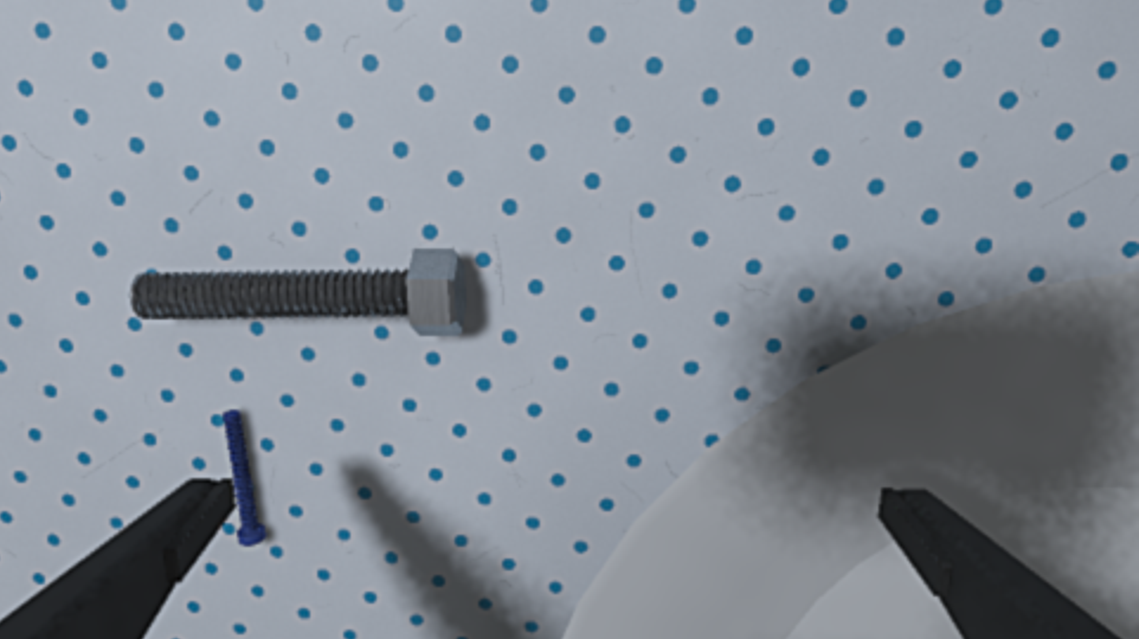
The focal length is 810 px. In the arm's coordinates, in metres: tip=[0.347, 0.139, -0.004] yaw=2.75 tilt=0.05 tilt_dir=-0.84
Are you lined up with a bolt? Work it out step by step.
Bolt: pixel (313, 294)
Where the gripper would land: (562, 409)
Error right in the picture: about -0.048 m
Error up in the picture: about 0.028 m
Picture right, in the arm's axes = (cos(yaw), sin(yaw)) = (cos(2.75), sin(2.75)) = (-0.924, 0.382)
Picture up, in the arm's axes = (-sin(yaw), cos(yaw)) = (-0.382, -0.924)
Move = error right * picture right + error up * picture up = -0.048 * (-0.924, 0.382) + 0.028 * (-0.382, -0.924) = (0.034, -0.044) m
Goal = tip + move = (0.347, 0.139) + (0.034, -0.044) = (0.381, 0.095) m
Length of the move = sqrt(0.034^2 + (-0.044)^2) = 0.056 m
Lined up (within 0.02 m)? 0.056 >= 0.02, so no
